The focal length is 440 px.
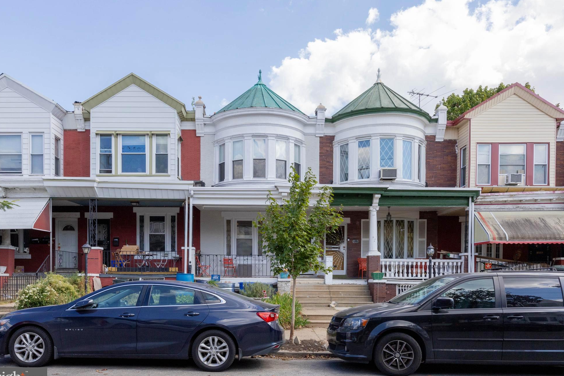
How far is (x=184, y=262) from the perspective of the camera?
558 inches

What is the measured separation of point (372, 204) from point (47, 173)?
1141 cm

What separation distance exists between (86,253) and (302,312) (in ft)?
20.2

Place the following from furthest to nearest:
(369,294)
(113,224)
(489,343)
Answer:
(113,224)
(369,294)
(489,343)

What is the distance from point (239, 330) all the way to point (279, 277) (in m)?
6.92

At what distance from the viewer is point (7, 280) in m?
12.9

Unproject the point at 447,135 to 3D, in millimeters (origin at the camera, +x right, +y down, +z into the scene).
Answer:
(6633, -2098, 17725)

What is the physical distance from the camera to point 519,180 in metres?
16.5

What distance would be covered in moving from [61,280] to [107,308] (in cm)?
498

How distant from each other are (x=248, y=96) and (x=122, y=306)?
11.7 metres

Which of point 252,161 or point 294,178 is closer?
point 294,178

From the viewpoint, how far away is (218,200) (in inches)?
568

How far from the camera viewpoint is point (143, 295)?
723cm

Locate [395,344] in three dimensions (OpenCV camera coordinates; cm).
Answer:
(181, 250, 702)

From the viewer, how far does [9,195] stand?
14.4 meters

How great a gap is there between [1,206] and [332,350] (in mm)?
10947

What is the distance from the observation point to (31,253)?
16243 mm

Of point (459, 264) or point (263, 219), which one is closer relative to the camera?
point (263, 219)

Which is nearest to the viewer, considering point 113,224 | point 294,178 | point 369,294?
point 294,178

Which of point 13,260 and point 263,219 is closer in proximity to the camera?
point 263,219

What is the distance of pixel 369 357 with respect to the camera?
703 cm

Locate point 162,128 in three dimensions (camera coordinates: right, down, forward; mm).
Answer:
(-4369, -2186, 16082)

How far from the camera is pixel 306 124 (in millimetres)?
17272
